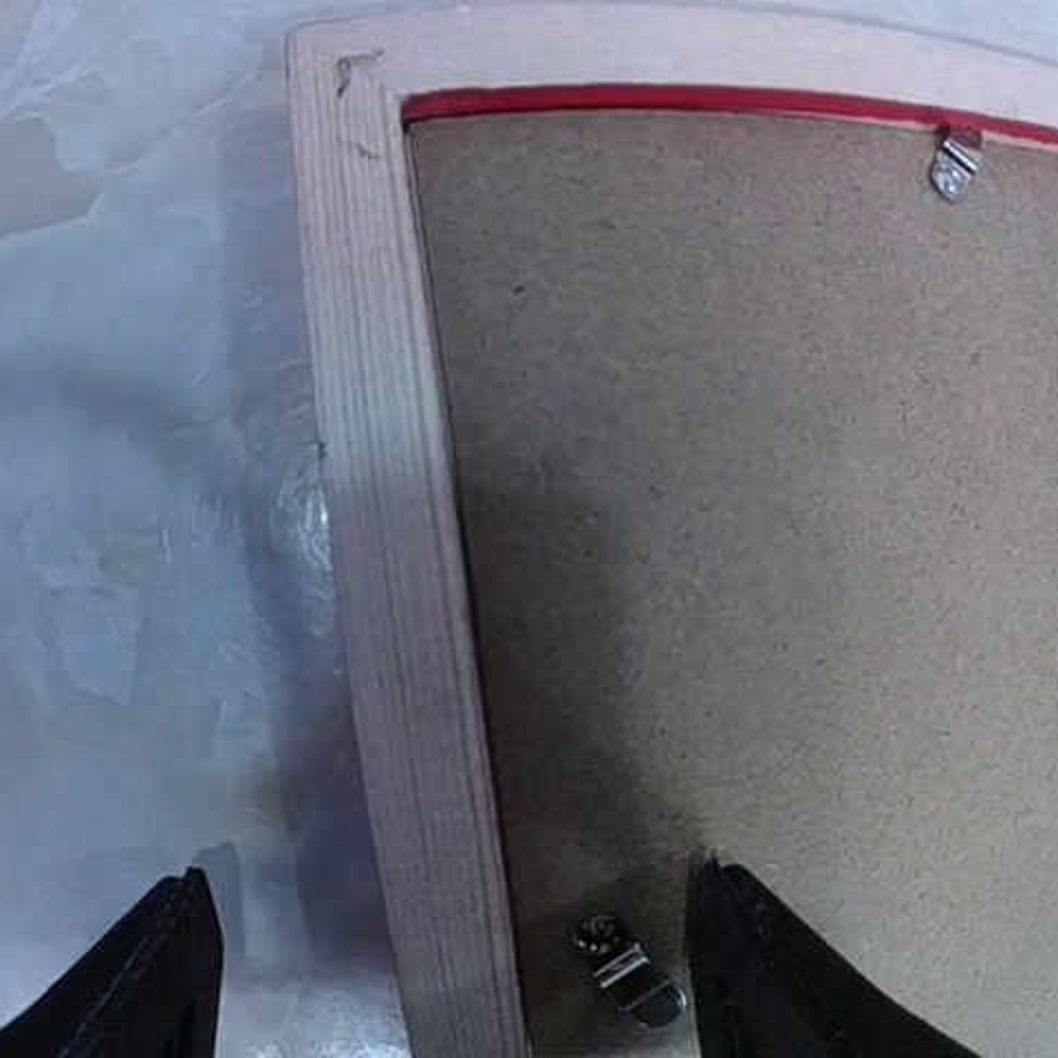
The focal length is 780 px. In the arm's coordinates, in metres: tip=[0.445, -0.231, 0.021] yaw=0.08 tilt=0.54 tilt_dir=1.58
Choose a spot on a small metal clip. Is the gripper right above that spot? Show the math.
Small metal clip: at (959, 153)
Spot straight below the gripper: (450, 916)
Gap right in the image ≈ 0.093 m
Gap up in the image ≈ 0.115 m
Image right, in the arm's axes = (cos(yaw), sin(yaw)) = (cos(0.08), sin(0.08)) = (0.997, 0.080)
Image up, in the arm's axes = (-sin(yaw), cos(yaw)) = (-0.080, 0.997)
Move = gap right × image right + gap up × image up = 0.093 × (0.997, 0.080) + 0.115 × (-0.080, 0.997) = (0.084, 0.122) m
Target = tip + move = (0.445, -0.231) + (0.084, 0.122) = (0.529, -0.109) m
Length of the move = √(0.084² + 0.122²) = 0.148 m
Lined up (within 0.02 m)? 0.148 ≥ 0.02, so no
